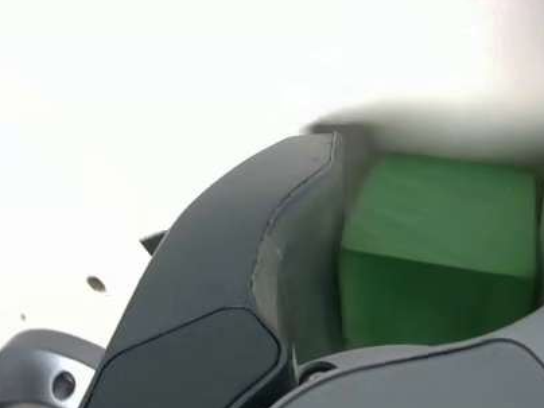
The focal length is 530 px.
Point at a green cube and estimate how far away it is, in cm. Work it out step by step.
Location: (442, 247)
Opposite edges: (340, 252), (537, 245)
Size in the image = √((537 - 340)² + (252 - 245)²) = 197 px
True size ≈ 3.9 cm
Depth = focal length × true size / size in the image = 530 × 3.9 / 197 = 10.5 cm
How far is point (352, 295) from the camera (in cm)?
11.3
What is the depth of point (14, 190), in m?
0.195
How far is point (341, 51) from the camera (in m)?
0.127
